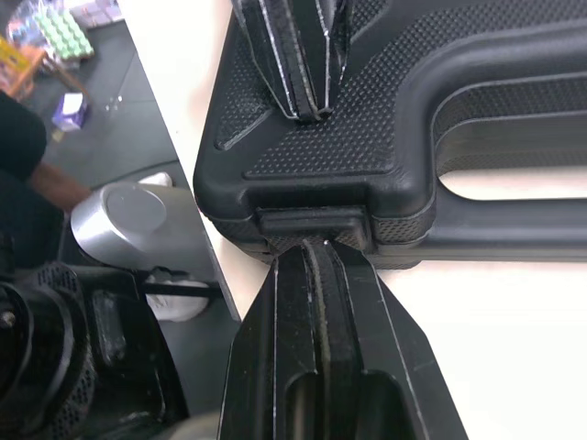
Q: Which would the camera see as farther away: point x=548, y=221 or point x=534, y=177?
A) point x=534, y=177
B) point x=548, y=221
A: A) point x=534, y=177
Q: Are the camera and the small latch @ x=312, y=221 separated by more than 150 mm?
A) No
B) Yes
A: A) No
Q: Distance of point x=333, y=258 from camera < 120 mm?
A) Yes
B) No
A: A) Yes
